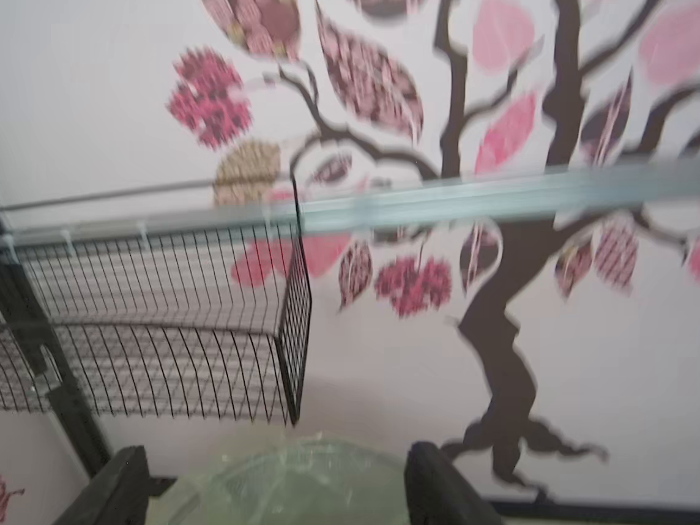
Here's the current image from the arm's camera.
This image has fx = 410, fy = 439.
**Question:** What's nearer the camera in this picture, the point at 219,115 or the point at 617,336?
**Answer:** The point at 219,115

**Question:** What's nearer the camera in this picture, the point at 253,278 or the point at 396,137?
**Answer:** The point at 396,137

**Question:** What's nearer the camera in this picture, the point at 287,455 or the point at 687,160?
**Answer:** The point at 287,455

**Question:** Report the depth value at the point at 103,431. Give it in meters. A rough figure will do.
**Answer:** 0.60 m

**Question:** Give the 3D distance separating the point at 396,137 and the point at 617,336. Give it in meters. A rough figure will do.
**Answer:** 0.33 m

